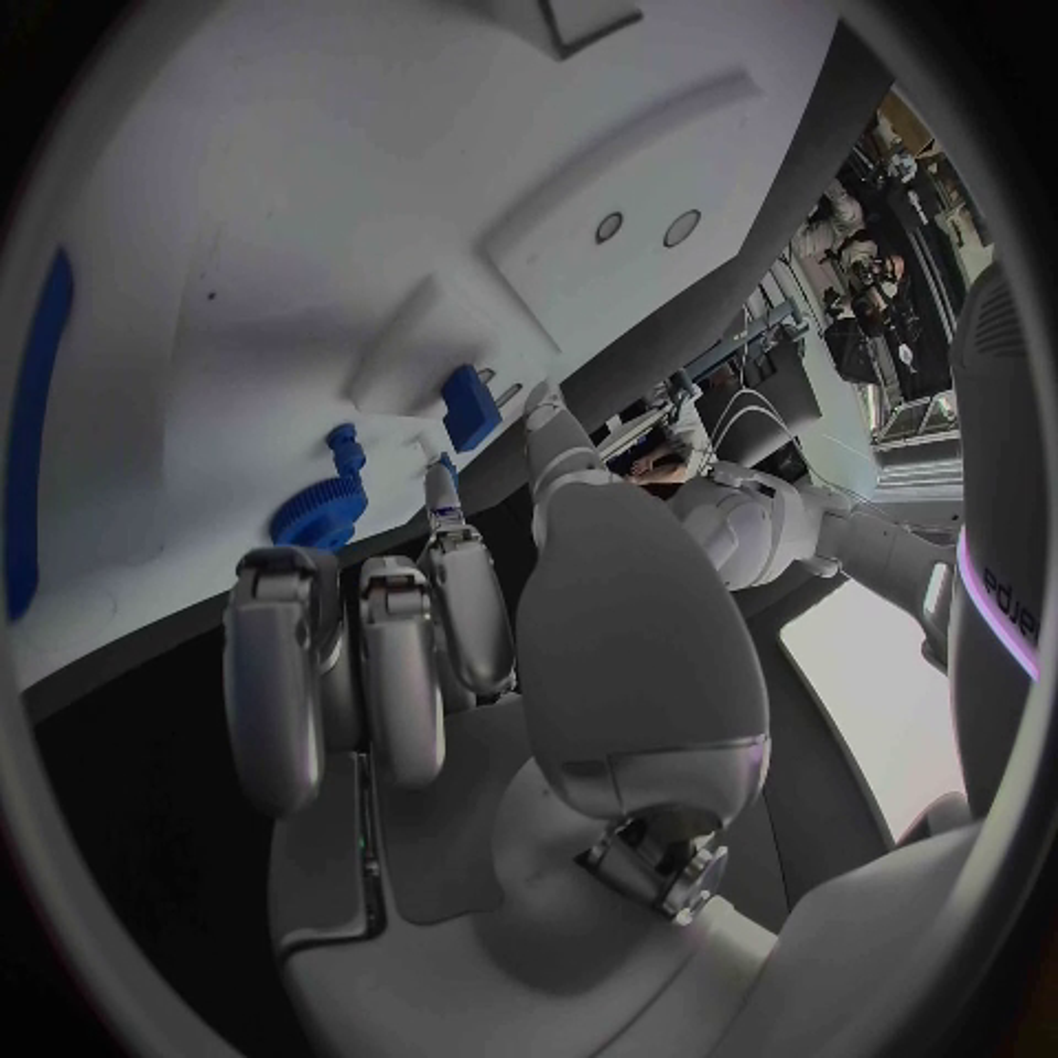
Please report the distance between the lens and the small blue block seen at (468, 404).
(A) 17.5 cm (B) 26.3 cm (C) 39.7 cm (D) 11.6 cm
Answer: D
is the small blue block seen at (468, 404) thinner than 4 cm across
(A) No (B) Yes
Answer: B
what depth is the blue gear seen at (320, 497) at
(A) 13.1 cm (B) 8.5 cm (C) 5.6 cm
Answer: A
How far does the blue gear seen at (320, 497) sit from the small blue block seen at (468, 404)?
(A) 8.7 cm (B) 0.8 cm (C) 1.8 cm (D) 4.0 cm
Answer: A
